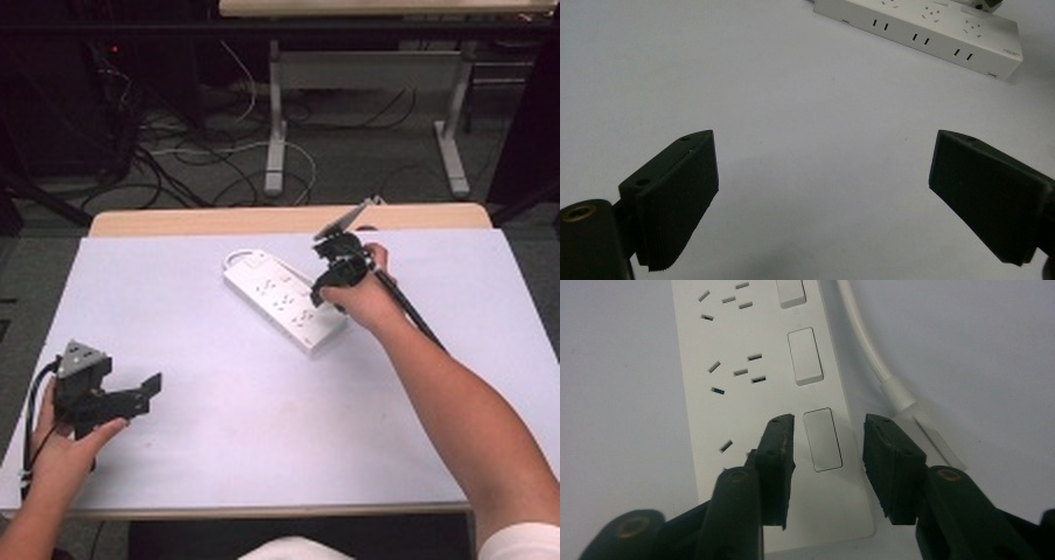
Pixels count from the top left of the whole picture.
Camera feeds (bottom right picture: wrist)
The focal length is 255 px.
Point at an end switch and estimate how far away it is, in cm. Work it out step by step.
Location: (823, 439)
Opposite edges: (816, 409), (829, 470)
Apparent size = sqrt((829 - 816)^2 + (470 - 409)^2) = 62 px
True size ≈ 3.0 cm
Depth = focal length * true size / apparent size = 255 * 3.0 / 62 = 12.3 cm
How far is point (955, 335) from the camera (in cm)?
14.3
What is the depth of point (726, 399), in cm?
13.5
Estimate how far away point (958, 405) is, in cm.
13.8
